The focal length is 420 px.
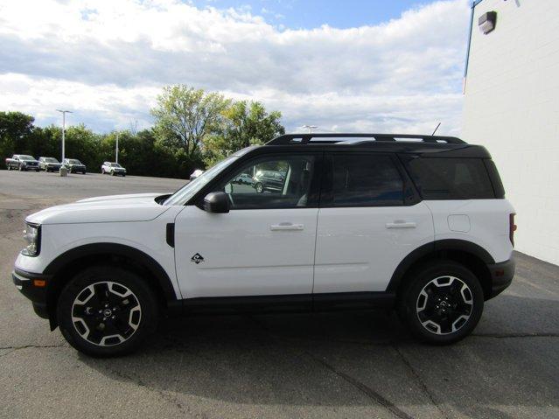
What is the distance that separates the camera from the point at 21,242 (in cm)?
792

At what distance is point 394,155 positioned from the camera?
3.88 meters

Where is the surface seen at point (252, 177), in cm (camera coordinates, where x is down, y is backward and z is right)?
(-29, -376, -24)

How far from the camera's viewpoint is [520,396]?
10.2 feet

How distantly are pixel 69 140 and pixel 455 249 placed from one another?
6257 cm

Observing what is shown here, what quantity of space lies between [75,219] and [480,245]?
3521mm

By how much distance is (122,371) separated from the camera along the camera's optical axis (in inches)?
132

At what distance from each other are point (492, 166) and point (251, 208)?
2326 millimetres

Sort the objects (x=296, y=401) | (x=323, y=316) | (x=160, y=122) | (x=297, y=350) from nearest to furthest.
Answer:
(x=296, y=401)
(x=297, y=350)
(x=323, y=316)
(x=160, y=122)

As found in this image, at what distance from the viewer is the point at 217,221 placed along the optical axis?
347 cm

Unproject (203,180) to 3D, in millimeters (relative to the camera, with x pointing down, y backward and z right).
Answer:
(-262, -3834, -689)

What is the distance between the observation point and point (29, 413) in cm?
276

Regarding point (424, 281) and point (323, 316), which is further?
point (323, 316)

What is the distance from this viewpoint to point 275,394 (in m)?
3.06

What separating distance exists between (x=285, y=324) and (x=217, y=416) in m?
1.65

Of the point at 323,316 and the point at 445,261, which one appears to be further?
the point at 323,316

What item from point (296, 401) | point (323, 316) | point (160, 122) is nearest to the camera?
point (296, 401)

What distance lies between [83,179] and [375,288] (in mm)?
33340

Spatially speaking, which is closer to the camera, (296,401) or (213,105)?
(296,401)

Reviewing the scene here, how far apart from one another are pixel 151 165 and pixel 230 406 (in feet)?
208

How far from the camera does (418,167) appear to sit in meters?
3.90

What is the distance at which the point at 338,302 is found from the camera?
3.69 metres

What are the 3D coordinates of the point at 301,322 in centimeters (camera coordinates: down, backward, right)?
(118, -443, 23)
